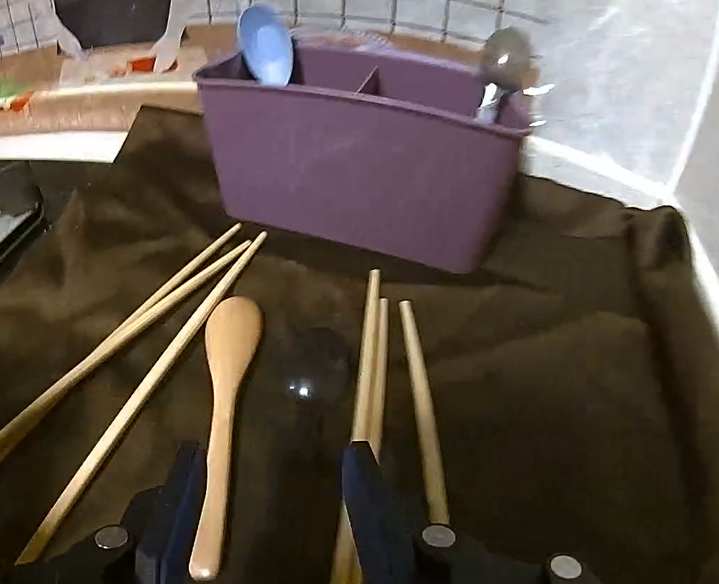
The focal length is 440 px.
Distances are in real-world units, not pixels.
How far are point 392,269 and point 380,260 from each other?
1.0cm

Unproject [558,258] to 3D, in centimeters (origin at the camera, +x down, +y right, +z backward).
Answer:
(-2.6, 14.1, -28.8)

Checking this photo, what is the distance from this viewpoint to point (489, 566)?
0.210 ft

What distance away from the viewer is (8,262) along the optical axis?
24.6 cm

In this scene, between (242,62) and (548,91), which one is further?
(548,91)

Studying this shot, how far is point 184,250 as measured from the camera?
0.257 metres

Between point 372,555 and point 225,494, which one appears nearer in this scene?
point 372,555

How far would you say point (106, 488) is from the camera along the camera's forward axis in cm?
15.3

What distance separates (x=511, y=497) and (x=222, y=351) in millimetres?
154

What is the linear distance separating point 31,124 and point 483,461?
0.603m

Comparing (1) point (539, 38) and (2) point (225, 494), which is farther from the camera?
(1) point (539, 38)

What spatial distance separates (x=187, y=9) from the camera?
324 mm

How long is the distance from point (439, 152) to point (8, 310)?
0.869 feet

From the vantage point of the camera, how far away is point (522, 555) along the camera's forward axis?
6.03 inches

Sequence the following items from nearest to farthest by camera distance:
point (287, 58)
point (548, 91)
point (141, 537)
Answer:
point (141, 537) → point (287, 58) → point (548, 91)

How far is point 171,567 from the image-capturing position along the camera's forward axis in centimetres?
6.3

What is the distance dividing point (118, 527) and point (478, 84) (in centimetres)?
28.5

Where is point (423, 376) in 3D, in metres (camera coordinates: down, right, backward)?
(0.040, 0.031, -0.209)

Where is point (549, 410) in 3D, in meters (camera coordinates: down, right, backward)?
(0.057, 0.100, -0.206)

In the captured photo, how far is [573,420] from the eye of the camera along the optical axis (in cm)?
20.2

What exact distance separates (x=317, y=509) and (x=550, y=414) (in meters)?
0.125

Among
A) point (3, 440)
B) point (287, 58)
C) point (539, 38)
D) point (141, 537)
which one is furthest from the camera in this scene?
point (539, 38)

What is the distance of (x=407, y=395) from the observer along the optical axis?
205 millimetres
